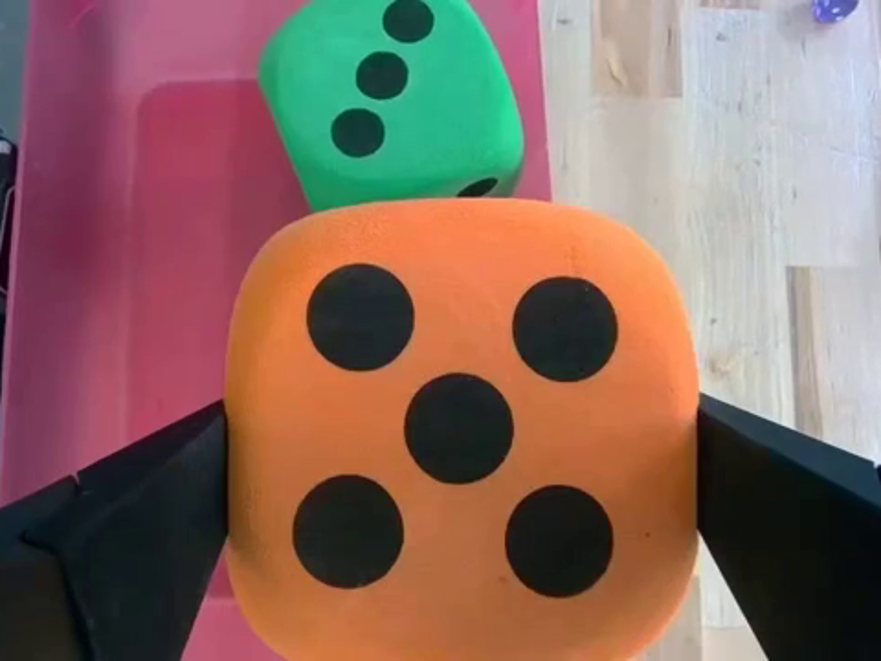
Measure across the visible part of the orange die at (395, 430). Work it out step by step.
Actual span ≈ 7.5 cm
Opposite edges: (230, 430), (694, 430)
Apparent span = 694 - 230 = 464 px
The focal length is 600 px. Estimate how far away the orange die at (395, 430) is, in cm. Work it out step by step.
Depth = focal length · actual span / apparent span = 600 · 7.5 / 464 = 9.7 cm
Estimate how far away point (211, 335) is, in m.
0.263
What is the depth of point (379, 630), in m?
0.094
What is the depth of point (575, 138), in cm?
27.8
